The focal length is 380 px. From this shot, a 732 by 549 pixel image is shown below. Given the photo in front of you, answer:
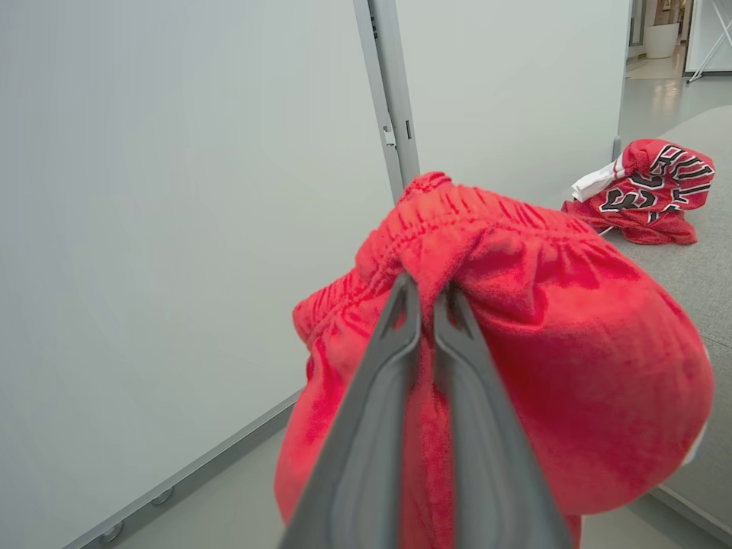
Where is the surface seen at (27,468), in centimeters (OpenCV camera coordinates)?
(-45.5, 26.2, 54.0)

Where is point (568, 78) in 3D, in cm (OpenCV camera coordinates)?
(55.8, -54.4, 94.8)

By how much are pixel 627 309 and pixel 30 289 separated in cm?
61.2

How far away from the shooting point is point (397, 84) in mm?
674

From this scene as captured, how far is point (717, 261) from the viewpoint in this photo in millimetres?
374

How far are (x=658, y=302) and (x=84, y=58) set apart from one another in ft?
1.91

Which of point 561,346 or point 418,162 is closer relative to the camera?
point 561,346

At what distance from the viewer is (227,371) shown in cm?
66.7

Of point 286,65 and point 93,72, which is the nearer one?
point 93,72

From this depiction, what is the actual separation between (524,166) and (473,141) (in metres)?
0.23

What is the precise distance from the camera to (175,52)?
481mm

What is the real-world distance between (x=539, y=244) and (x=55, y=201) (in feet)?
1.84

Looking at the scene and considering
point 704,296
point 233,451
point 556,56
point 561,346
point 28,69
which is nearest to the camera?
point 561,346

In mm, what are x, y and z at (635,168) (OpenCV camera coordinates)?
(337, -133, 421)

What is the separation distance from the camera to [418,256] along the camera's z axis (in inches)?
3.54

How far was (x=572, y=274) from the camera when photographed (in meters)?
0.09

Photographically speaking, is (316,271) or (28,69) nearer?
(28,69)

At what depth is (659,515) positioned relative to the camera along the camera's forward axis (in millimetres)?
475

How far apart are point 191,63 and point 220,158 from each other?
4.86 inches

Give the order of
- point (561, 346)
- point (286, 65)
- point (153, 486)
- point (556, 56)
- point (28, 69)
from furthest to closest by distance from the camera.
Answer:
1. point (556, 56)
2. point (153, 486)
3. point (286, 65)
4. point (28, 69)
5. point (561, 346)

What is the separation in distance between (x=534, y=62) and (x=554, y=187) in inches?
14.85

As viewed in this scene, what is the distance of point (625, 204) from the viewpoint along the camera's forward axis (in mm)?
430

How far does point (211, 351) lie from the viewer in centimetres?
63.8
